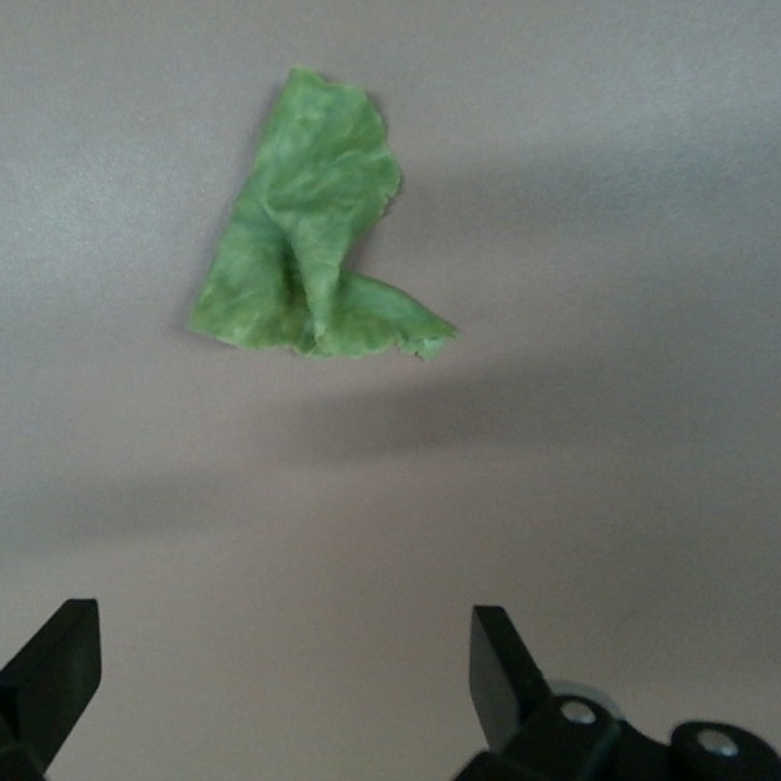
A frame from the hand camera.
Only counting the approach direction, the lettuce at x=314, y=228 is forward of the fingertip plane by 9 cm.
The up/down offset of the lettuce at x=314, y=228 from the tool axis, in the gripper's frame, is 12 cm up.
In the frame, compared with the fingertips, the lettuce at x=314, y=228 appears higher.
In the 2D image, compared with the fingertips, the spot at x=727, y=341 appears higher.
